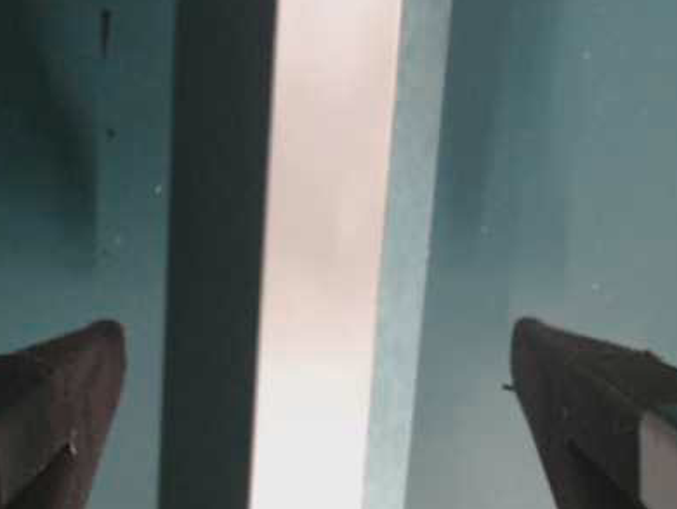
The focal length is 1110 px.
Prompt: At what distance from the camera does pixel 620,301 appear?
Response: around 192 mm

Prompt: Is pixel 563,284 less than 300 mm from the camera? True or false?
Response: true

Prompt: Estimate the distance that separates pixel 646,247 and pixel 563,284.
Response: around 15 mm

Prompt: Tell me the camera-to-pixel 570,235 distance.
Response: around 189 mm

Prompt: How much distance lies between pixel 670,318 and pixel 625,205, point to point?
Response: around 22 mm

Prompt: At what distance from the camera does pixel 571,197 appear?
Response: around 188 mm

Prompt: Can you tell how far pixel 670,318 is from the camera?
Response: around 193 mm

